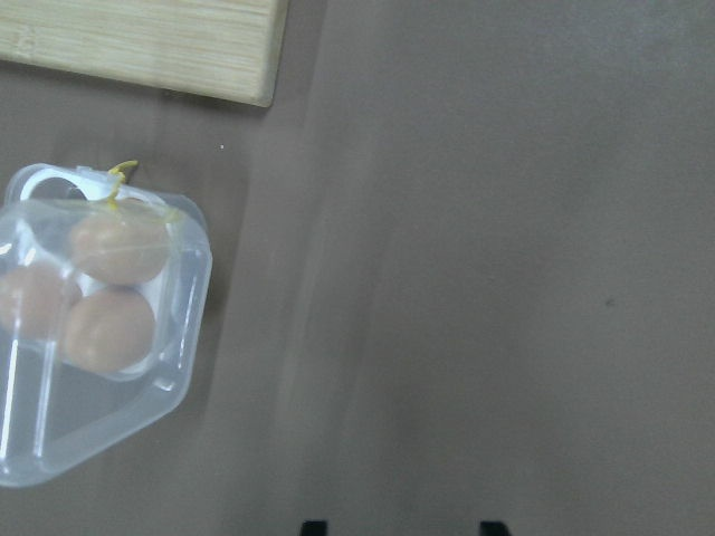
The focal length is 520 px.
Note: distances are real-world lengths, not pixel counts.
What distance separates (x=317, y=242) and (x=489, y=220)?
3.52 inches

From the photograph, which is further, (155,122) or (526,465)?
(155,122)

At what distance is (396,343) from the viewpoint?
271mm

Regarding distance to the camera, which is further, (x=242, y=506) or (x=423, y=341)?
(x=242, y=506)

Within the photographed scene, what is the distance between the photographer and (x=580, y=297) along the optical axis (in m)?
0.24

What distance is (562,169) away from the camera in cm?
24.0

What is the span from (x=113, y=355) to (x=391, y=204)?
0.508ft

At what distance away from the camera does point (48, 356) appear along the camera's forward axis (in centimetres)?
16.5

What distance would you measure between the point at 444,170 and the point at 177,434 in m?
0.22

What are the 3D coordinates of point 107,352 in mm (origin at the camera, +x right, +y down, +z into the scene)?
(-120, 41, 248)

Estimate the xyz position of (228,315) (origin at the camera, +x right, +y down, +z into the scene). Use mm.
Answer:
(-74, 28, 294)

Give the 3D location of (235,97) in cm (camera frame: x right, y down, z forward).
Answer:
(-6.2, -8.5, 26.1)

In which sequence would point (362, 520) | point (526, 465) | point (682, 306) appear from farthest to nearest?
1. point (362, 520)
2. point (526, 465)
3. point (682, 306)

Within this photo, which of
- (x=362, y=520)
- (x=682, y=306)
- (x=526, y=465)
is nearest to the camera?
(x=682, y=306)

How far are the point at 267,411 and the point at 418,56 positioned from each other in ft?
0.68

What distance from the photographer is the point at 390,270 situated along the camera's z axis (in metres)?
0.27

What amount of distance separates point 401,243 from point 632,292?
11.0cm

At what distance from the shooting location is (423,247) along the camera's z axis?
261mm

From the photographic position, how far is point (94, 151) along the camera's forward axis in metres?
0.30

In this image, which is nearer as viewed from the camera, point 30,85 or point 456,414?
point 456,414

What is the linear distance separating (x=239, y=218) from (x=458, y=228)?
11.9 centimetres

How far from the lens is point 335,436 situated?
0.941 feet

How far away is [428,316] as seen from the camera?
26.5cm
